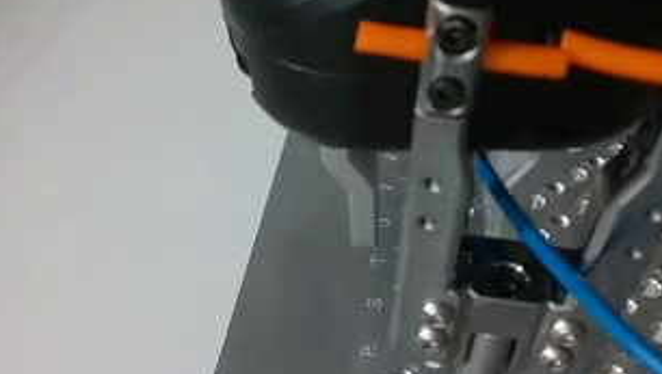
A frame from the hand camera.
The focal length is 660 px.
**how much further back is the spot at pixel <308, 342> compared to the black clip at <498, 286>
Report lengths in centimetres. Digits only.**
13.0

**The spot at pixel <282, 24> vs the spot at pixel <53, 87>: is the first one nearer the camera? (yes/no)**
Yes

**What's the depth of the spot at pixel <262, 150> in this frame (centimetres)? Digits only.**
30.3

